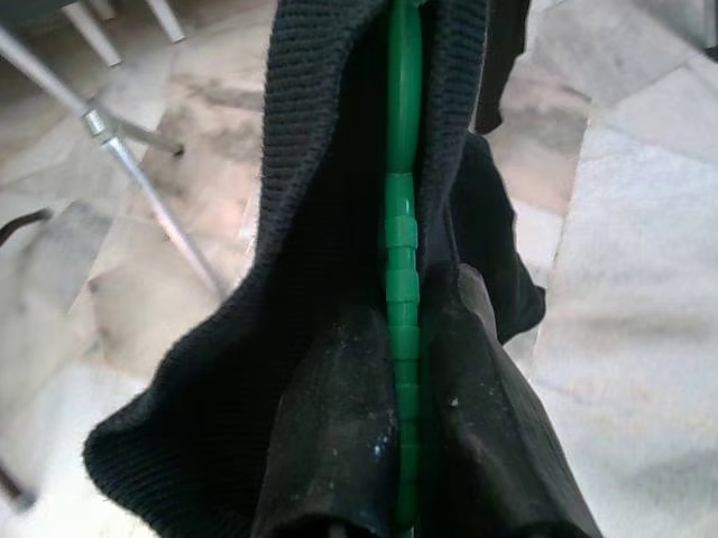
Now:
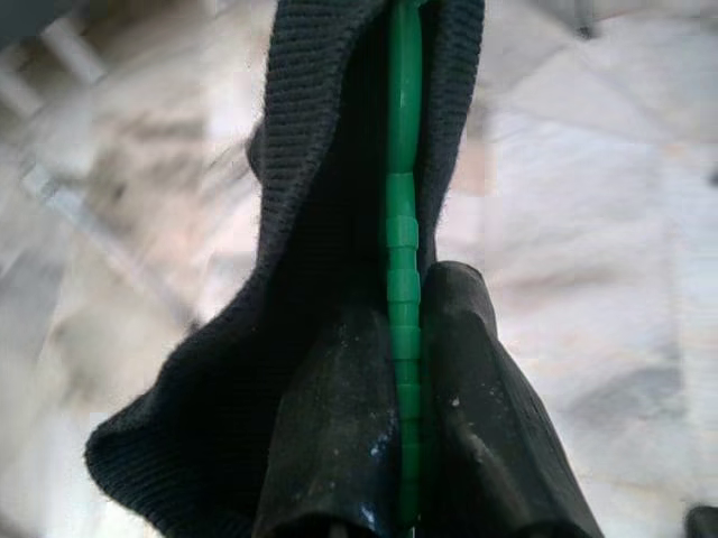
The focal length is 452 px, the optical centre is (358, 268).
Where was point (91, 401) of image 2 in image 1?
[112, 362]
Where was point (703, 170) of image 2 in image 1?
out of view
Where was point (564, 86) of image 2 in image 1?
[679, 109]
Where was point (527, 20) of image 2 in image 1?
[645, 32]
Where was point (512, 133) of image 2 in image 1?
[608, 153]
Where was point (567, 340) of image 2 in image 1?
[641, 395]
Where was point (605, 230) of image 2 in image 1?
[704, 277]
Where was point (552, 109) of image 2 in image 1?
[660, 132]
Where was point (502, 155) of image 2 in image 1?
[593, 174]
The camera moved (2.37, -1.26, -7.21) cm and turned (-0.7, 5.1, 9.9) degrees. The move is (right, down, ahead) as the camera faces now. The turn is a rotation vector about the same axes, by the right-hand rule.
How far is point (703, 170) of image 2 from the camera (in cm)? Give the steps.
Match in image 1: out of view, so can't triangulate
Estimated depth ≈ 84.0 cm
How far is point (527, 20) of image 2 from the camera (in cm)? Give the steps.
Match in image 1: (645, 32)
Lens distortion: small
Corrected for the turn = (645, 32) rotated by (0.7, -5.1, -9.9) degrees = (551, -5)
Shift in y = -5 - 20 = -25 px
Pixels from centre = -5 - 268 = -273 px
Depth = (focal length * move down - pixels from centre * move ahead) / shift = (452 * (-1.26) - (-273) * (-7.21)) / (-25) = (-569.52 - 1968.33) / (-25) = -2537.85 / (-25) = 101.5 cm
